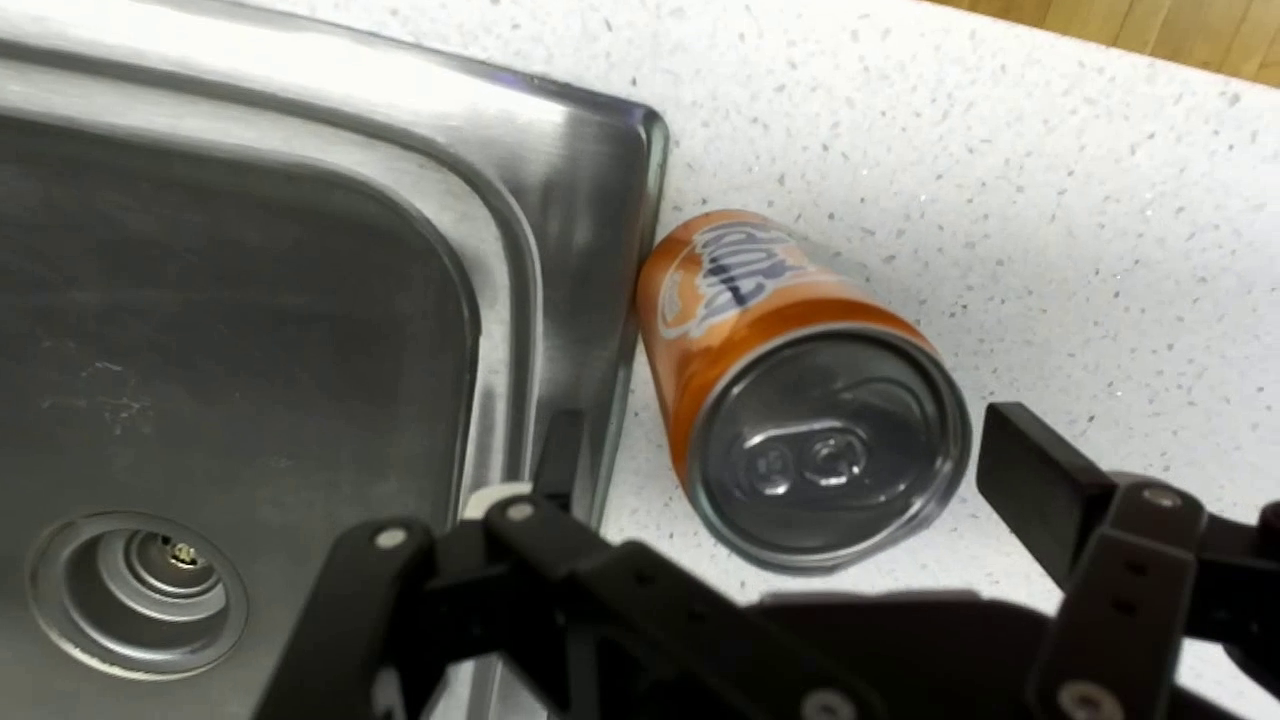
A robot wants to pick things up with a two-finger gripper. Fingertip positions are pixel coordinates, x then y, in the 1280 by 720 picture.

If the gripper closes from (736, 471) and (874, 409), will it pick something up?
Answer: No

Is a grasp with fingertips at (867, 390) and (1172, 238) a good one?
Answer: No

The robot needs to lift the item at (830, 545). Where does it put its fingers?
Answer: [[639, 469], [944, 300]]

